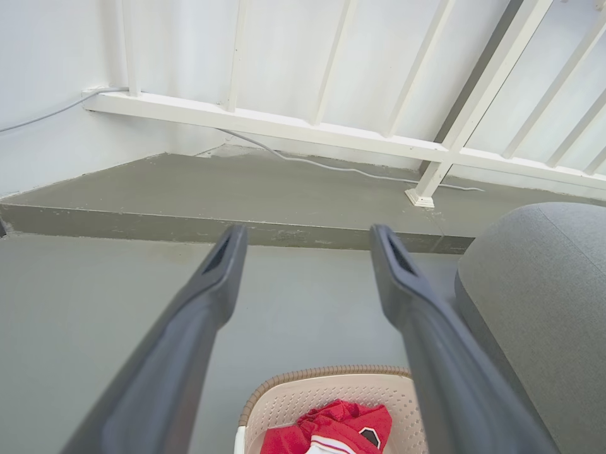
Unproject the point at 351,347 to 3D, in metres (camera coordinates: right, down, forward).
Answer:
(0.092, 0.232, 0.600)

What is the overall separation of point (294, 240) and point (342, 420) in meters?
0.39

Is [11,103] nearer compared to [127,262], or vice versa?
[11,103]

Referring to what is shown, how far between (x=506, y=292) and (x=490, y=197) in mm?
641

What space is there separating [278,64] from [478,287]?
0.73 metres

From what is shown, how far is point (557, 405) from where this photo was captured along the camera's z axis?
45.5 cm

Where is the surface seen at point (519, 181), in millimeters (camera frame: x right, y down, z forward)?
(838, -178, 1191)

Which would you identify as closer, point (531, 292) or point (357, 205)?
point (531, 292)

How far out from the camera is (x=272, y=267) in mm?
698

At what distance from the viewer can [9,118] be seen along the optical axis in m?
0.47

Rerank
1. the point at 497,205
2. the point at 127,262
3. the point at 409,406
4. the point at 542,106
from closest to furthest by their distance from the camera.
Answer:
the point at 409,406
the point at 127,262
the point at 542,106
the point at 497,205

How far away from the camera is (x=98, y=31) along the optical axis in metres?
0.51

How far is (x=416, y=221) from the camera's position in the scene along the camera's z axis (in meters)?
0.85

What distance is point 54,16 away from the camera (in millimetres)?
444

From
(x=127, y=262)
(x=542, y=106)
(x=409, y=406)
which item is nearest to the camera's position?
(x=409, y=406)

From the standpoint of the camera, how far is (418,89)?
945mm

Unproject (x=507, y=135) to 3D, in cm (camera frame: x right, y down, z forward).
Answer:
(69.1, -31.1, 103.3)

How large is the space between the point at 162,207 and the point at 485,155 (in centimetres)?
84.2

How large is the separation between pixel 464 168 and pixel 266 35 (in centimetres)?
80.4

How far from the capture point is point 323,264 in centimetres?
74.1

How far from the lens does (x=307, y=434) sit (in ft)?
1.40

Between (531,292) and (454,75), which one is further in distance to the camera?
(454,75)

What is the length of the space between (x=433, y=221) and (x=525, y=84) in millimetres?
519
